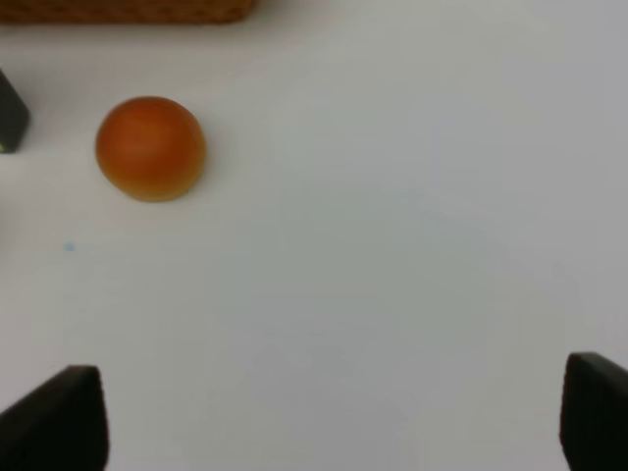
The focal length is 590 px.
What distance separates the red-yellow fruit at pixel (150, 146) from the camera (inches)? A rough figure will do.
14in.
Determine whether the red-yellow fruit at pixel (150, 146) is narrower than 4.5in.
Yes.
